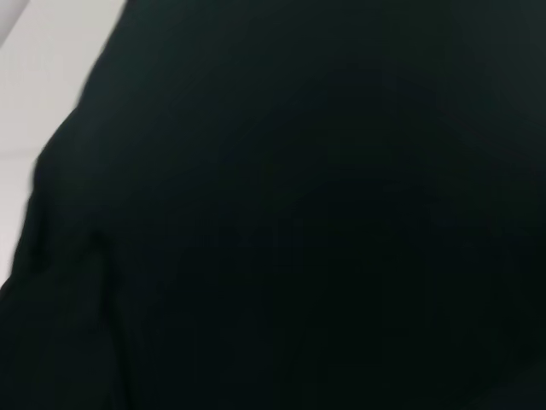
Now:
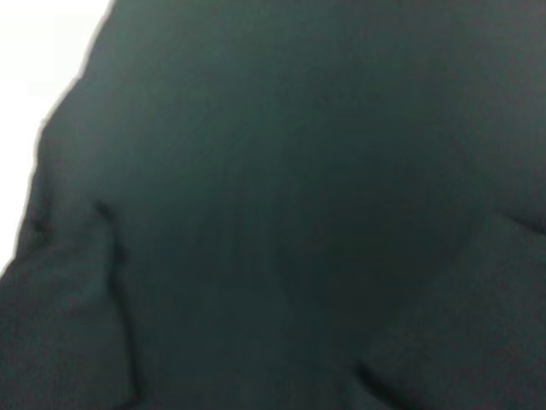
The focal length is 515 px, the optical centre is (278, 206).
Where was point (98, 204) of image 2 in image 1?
[93, 230]
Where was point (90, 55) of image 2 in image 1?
[87, 83]
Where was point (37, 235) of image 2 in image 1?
[32, 259]
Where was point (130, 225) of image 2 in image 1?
[123, 251]
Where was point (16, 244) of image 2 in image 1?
[11, 263]
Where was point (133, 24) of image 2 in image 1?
[130, 55]
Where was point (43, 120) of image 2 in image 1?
[40, 146]
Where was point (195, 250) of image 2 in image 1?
[185, 277]
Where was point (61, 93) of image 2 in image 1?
[59, 120]
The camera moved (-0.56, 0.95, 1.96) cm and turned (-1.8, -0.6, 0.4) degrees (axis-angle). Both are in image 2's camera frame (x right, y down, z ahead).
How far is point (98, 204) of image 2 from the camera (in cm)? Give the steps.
Same point in image 1: (93, 230)
Lens distortion: small
Corrected for the turn = (93, 230) rotated by (1.8, 0.6, -0.4) degrees = (99, 215)
Disparity in y = 215 - 204 = 11 px
Pixels from centre = 215 - 206 = 9 px
Depth = (focal length * move down - pixels from centre * move ahead) / disparity = (515 * 0.95 - 9 * 1.96) / 11 = (489.25 - 17.64) / 11 = 471.61 / 11 = 42.9 cm
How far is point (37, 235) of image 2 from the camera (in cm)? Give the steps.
Same point in image 1: (32, 259)
Lens distortion: small
Corrected for the turn = (32, 259) rotated by (1.8, 0.6, -0.4) degrees = (40, 244)
Disparity in y = 244 - 235 = 9 px, too small to triangulate
Depth by eye ≈ 45.1 cm
